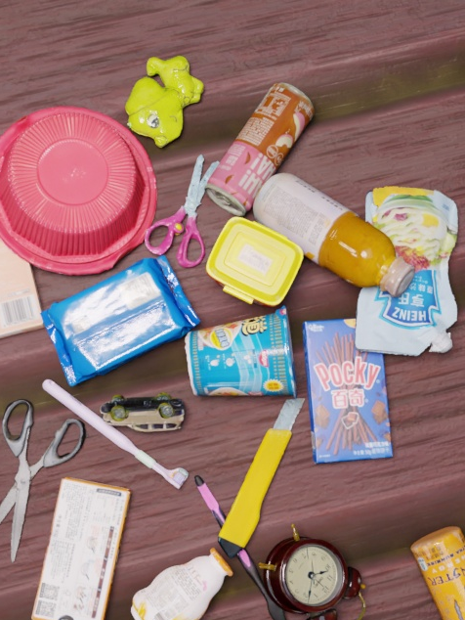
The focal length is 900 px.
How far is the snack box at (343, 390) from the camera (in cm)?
98.9
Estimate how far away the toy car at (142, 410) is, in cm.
97.0
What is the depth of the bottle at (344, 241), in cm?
96.2
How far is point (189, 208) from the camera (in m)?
1.004
